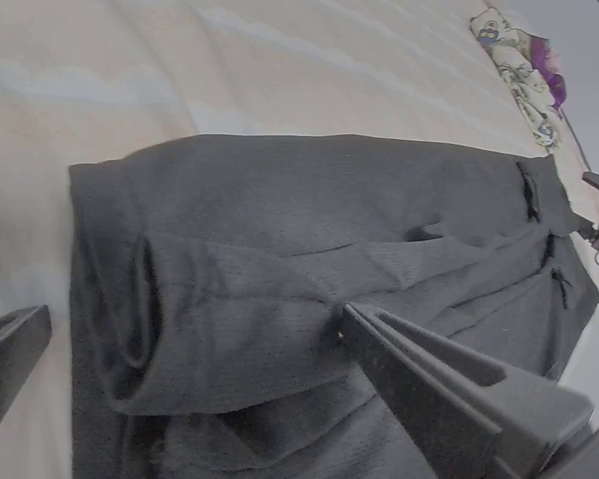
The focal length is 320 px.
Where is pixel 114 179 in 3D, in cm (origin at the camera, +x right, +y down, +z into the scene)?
(-5.7, -1.7, 8.7)

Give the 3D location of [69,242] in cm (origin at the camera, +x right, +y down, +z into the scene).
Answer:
(-6.6, 0.4, 7.8)

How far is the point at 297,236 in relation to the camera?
0.120 meters

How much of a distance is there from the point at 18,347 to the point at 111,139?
7.3cm

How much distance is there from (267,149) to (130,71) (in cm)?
6.5

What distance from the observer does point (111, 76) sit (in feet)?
0.313

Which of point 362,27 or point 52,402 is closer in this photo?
point 52,402

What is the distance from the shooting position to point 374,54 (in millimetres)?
239

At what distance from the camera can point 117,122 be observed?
95mm

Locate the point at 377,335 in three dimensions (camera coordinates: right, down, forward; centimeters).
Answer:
(2.2, 2.7, 9.2)

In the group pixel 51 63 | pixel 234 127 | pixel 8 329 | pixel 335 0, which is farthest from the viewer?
pixel 335 0

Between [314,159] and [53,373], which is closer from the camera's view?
[53,373]

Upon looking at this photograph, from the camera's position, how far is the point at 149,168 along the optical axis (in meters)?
0.095

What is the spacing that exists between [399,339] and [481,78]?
1.675ft

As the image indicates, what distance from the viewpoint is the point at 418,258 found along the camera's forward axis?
0.509ft

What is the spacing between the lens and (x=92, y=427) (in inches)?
2.88

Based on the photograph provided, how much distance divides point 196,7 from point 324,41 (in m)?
0.098

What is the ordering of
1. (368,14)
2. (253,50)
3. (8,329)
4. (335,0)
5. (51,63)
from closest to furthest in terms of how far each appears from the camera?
1. (8,329)
2. (51,63)
3. (253,50)
4. (335,0)
5. (368,14)

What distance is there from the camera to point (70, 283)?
7.7cm

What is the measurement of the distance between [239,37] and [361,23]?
15.7cm

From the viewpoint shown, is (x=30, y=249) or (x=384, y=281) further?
(x=384, y=281)

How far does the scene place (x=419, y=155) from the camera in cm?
19.7

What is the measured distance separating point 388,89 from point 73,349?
9.85 inches
